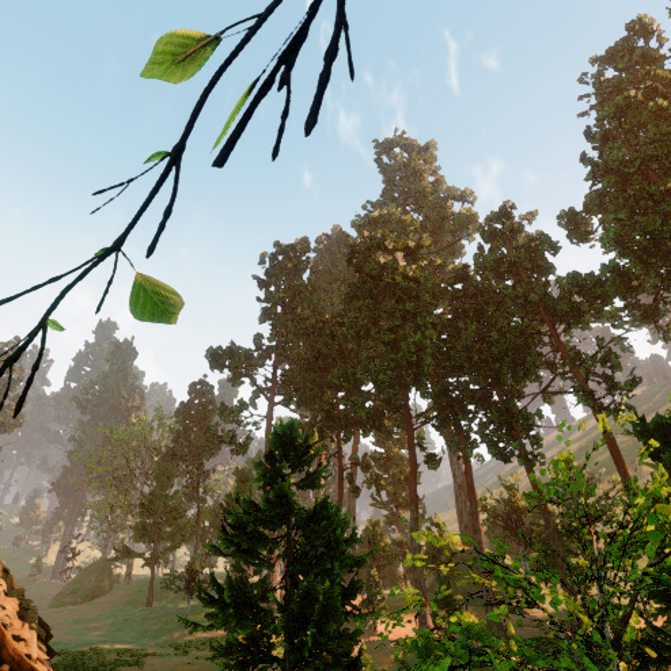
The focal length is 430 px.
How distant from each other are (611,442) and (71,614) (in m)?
52.7

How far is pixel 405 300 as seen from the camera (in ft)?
112

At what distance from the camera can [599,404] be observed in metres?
28.0

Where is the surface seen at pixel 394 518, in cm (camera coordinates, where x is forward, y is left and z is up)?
(5851, -738, -2329)

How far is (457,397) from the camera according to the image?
107ft

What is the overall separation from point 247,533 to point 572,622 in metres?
22.3

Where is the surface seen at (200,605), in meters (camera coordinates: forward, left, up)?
(42.20, 12.99, -25.47)

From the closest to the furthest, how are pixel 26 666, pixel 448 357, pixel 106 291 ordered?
pixel 106 291 → pixel 26 666 → pixel 448 357

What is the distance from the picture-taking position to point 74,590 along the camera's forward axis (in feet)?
171

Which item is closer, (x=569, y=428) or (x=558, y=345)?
(x=569, y=428)

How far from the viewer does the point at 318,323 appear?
41.0 meters

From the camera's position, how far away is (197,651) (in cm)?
2867

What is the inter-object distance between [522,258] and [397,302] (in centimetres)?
1081

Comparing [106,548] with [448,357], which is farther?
[106,548]

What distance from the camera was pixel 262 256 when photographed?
160 ft

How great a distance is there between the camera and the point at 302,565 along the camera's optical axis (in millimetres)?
11128

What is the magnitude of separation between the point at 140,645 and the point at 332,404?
886 inches

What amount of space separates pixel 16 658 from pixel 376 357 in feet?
94.4

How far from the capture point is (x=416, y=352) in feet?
105

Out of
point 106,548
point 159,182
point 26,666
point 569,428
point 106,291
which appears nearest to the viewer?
point 159,182

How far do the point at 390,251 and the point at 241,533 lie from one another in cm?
3186

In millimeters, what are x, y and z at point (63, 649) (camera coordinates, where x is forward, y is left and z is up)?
(29518, 18531, -21203)

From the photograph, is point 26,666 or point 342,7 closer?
point 342,7
